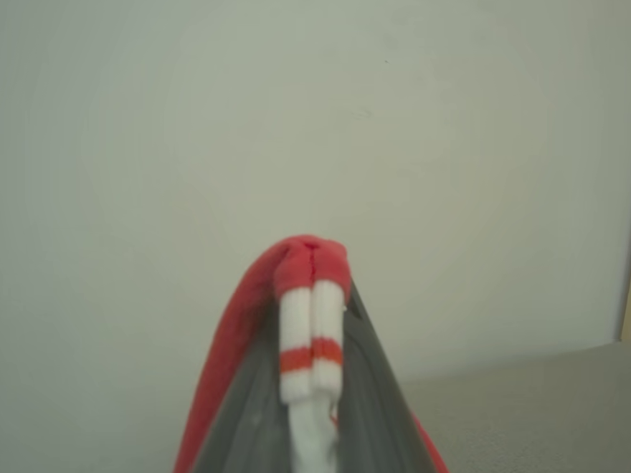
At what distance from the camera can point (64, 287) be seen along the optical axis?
531 millimetres

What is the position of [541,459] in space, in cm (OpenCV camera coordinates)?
(27.3, 26.9, 39.0)

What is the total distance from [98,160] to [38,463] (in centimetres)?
49.4

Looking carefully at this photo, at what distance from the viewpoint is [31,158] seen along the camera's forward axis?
0.504 m

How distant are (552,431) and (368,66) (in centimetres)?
63.2

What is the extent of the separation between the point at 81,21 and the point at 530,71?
80.2 centimetres

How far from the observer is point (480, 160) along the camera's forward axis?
0.716m

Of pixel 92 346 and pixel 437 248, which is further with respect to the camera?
pixel 437 248

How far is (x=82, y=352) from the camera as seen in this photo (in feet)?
1.796

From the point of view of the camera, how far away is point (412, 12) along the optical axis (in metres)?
0.634

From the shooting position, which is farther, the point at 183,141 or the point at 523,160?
the point at 523,160

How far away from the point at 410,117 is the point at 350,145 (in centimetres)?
13.1

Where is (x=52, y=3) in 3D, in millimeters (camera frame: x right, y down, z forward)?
(-356, -316, 491)

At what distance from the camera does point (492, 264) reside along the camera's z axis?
76.0 cm

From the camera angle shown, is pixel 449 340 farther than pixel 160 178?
Yes

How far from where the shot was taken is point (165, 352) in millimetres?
587

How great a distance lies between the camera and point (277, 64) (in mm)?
585

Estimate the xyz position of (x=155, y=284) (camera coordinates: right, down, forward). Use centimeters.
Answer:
(-25.6, 7.8, 57.2)

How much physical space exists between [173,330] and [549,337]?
0.867 metres

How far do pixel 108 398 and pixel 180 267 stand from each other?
24.5 centimetres

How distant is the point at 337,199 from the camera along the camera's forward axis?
2.113 ft
